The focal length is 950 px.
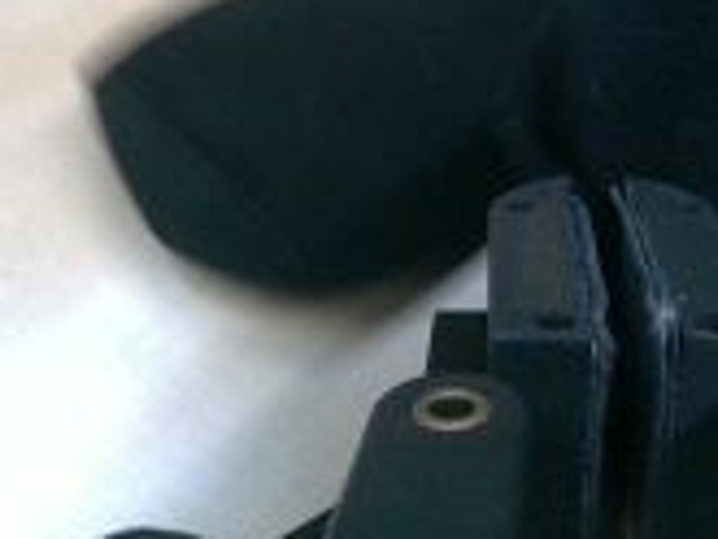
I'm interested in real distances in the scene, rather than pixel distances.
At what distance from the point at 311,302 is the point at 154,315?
0.093 ft

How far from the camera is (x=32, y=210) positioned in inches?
7.62

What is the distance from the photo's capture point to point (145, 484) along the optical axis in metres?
0.17

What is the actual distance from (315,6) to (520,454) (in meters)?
0.16

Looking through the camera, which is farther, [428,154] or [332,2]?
[332,2]

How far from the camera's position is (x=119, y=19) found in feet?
0.71

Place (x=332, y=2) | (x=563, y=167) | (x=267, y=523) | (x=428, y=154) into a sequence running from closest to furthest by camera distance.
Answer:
(x=563, y=167) → (x=267, y=523) → (x=428, y=154) → (x=332, y=2)

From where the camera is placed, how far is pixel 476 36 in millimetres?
204

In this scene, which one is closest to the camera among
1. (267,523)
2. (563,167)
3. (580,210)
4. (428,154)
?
(580,210)

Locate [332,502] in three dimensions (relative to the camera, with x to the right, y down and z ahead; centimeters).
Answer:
(-0.4, 4.0, 16.5)

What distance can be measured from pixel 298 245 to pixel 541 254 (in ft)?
0.32

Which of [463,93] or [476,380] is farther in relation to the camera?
[463,93]

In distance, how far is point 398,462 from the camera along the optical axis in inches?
2.68

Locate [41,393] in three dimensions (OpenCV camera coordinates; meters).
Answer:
(-0.054, 0.021, 0.176)

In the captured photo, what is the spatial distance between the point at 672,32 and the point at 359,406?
0.09 metres

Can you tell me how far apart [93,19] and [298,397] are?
0.10m

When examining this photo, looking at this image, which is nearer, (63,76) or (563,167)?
(563,167)

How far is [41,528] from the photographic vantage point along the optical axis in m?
0.17

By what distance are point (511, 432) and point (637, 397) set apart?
1.8 centimetres

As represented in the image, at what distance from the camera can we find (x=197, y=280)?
7.30 inches

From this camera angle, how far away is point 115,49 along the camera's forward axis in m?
0.21

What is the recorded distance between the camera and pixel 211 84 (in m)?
0.20

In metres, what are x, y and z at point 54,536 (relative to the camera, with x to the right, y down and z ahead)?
(-0.049, 0.044, 0.165)
